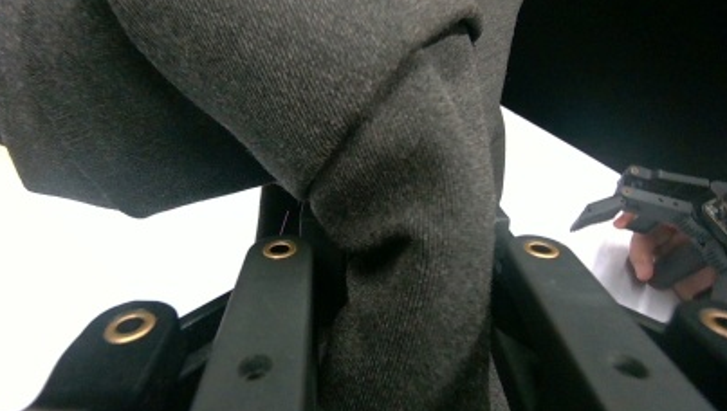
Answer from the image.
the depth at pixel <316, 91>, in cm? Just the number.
6.2
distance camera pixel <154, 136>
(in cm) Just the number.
8.8
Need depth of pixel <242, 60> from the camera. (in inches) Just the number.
2.5
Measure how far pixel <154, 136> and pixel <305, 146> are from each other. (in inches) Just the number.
1.7
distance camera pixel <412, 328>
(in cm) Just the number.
6.8
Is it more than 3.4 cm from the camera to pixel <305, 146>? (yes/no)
yes
